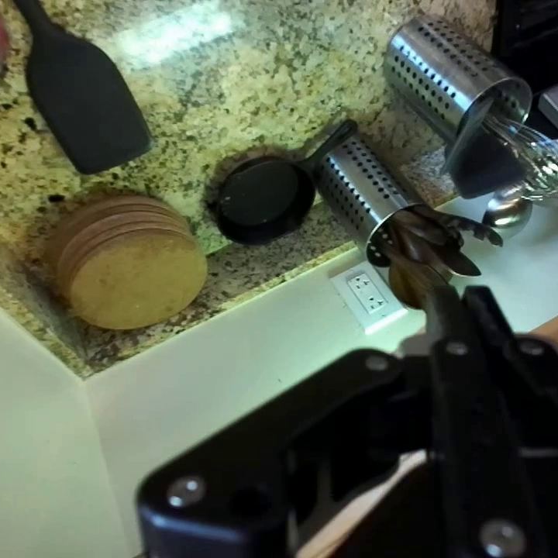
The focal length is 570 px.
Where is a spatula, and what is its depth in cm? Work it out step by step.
Pixel: (78, 90)
Endpoints: (35, 103), (109, 58)
Apparent size = √((109 − 35)² + (103 − 58)²) = 87 px
Physical size ≈ 9.1 cm
Depth = focal length × physical size / apparent size = 570 × 9.1 / 87 = 59.6 cm
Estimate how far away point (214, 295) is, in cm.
85.9
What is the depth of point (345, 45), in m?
0.760
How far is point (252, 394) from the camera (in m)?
0.788
